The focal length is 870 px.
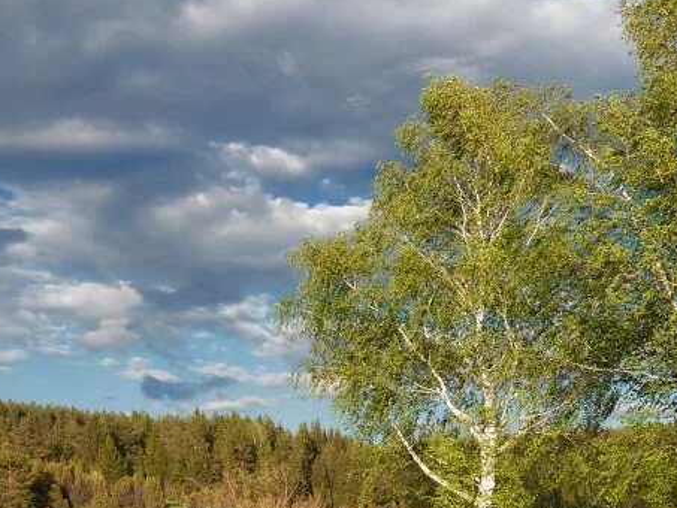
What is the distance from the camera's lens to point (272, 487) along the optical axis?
38911mm

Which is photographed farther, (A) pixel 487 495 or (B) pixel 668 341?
(A) pixel 487 495

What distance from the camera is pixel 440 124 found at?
3725cm

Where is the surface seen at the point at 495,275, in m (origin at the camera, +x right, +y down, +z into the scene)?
(5.99, 0.83, 33.71)

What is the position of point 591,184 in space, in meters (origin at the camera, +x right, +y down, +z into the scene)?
(9.76, -2.70, 34.17)

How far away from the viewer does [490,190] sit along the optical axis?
1436 inches

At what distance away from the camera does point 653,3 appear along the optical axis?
101 ft

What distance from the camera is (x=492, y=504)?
110 feet

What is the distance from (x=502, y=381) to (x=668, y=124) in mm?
11372

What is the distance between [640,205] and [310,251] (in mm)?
14187

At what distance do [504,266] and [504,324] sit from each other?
2.60 meters

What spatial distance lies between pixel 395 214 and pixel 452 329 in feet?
17.2

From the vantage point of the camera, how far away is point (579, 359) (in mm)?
32616

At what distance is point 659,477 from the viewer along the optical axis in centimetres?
2762

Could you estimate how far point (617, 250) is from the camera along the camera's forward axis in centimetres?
2727

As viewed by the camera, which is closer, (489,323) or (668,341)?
(668,341)

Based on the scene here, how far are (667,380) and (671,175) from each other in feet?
21.7

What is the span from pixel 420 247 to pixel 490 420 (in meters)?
7.85

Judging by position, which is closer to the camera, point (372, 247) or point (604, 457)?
point (604, 457)

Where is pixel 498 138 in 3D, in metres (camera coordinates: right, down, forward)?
(6.47, -4.70, 35.67)

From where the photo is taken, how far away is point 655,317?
29.4 m
